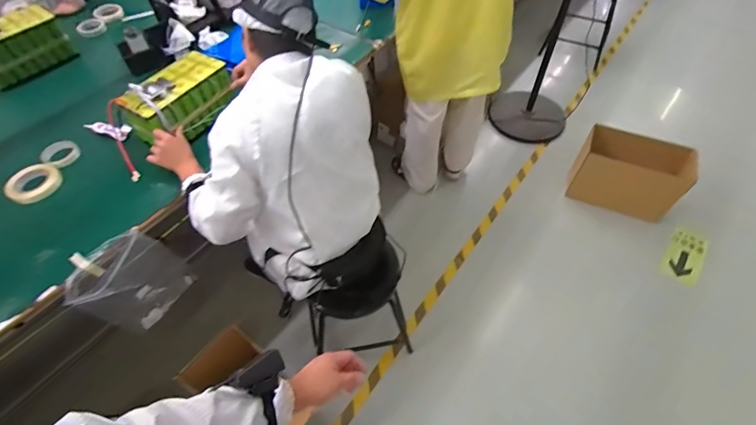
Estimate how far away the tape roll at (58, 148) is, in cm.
124.3
